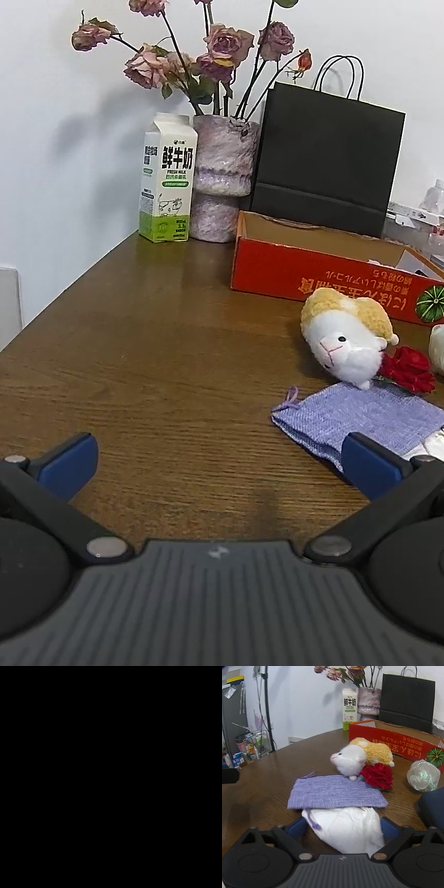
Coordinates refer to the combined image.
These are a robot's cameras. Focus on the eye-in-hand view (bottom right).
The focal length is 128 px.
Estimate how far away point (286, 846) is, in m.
0.063
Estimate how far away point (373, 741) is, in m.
0.364
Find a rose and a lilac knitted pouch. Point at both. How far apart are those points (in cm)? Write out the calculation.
Rose: at (378, 775), depth ≈ 19.6 cm
Lilac knitted pouch: at (334, 793), depth ≈ 19.7 cm
Gap across the image ≈ 7.5 cm
Depth gap = 19.7 - 19.6 = 0.1 cm
Distance = √(gap across the image² + depth gap²) = √(7.5² + 0.1²) = 7.5 cm
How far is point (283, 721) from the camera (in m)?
1.097
